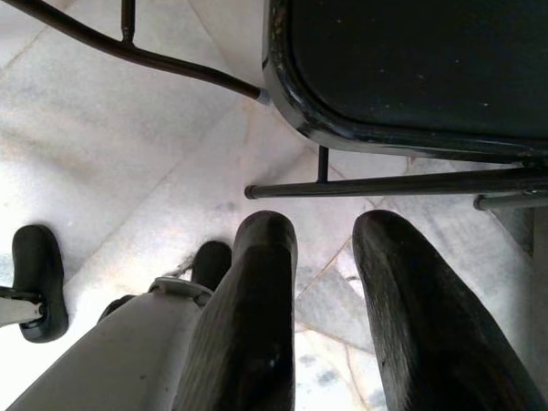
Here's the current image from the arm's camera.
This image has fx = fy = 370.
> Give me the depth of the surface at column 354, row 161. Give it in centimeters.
63
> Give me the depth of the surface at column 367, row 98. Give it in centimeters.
25
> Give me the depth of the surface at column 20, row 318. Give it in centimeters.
57
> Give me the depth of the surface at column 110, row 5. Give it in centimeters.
62
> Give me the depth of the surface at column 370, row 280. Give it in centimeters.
9
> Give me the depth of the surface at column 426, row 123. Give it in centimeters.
25
